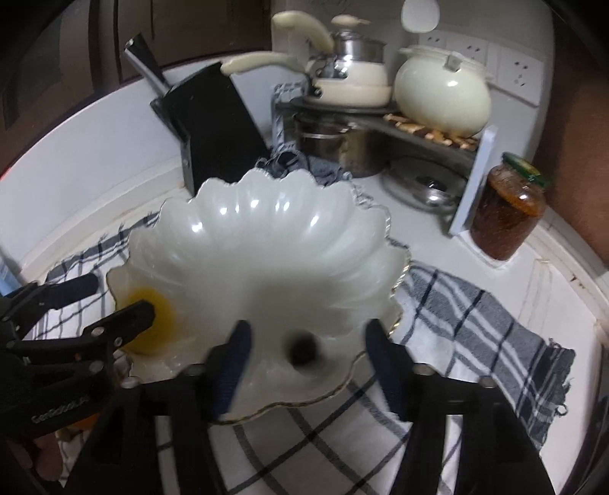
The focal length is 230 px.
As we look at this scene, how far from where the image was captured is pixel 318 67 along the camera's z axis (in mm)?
291

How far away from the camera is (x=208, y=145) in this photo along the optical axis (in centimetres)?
31.9

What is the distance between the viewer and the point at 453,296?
218mm

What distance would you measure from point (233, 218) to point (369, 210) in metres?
0.171

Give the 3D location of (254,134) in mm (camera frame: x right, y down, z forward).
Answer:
(-93, -221, 358)

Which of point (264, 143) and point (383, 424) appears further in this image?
point (264, 143)

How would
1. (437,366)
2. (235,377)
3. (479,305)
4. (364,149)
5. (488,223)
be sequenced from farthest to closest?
(364,149), (488,223), (479,305), (437,366), (235,377)

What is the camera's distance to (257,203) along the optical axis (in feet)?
0.960

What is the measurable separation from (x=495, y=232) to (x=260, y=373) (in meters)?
0.335

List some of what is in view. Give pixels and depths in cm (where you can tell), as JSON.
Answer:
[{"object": "small dark plum", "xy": [302, 350], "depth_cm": 19.2}, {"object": "jar", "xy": [506, 213], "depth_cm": 22.0}, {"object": "big yellow citrus fruit", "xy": [157, 325]}, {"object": "cream pot", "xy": [441, 91], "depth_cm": 21.2}, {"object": "white scalloped bowl", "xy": [259, 248], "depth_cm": 28.4}]

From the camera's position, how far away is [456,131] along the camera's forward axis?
24.8 centimetres

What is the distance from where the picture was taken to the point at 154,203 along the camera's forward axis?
0.382m

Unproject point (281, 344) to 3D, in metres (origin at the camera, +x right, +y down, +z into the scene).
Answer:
(-0.023, 0.073, 0.199)

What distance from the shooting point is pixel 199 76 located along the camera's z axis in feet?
0.777

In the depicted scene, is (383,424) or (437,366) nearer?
(383,424)

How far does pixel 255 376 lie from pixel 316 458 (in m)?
0.086

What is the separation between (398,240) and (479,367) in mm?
194

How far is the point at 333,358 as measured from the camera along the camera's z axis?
17.2 cm
